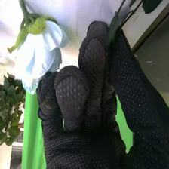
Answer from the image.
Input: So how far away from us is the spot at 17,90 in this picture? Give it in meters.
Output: around 2.236 meters
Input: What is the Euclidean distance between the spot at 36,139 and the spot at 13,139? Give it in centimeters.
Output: around 169.4 centimeters
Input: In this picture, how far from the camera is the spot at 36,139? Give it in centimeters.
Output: around 111.0 centimeters
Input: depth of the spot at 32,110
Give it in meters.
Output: around 1.130 meters
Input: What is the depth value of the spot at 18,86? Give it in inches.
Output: around 88.5 inches
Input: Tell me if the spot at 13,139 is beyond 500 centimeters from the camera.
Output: no
